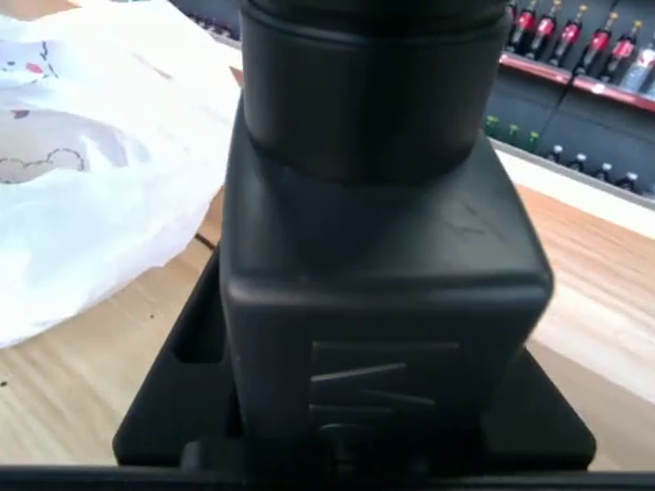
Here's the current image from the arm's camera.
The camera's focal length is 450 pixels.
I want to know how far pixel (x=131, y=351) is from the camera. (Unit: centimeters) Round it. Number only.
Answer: 26
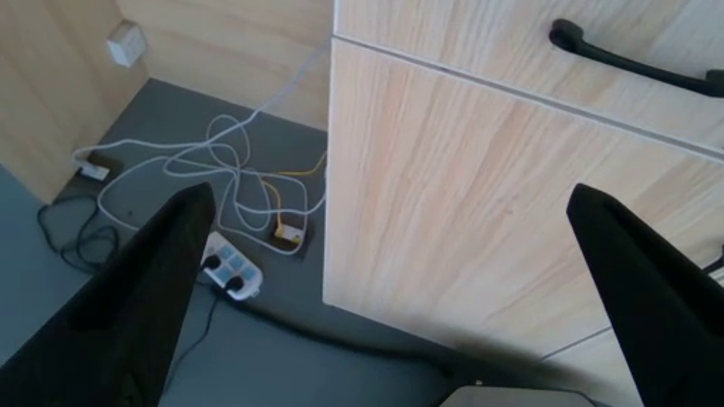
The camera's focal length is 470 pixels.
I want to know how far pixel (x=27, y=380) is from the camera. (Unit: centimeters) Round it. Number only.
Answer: 7
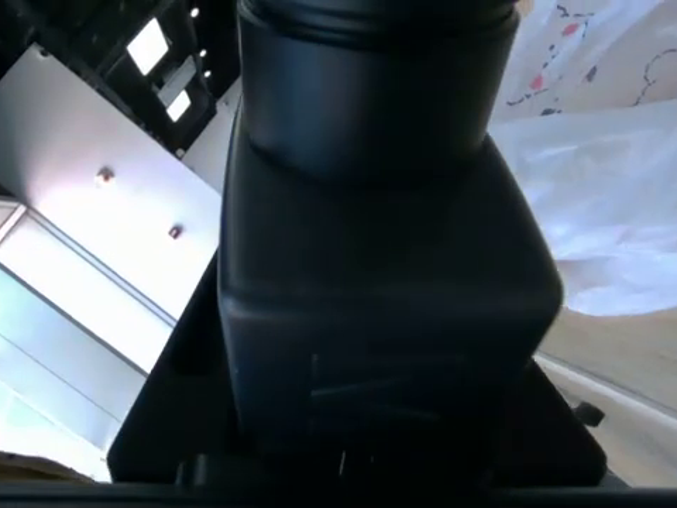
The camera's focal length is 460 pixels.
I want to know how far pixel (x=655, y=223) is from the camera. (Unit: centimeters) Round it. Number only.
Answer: 25
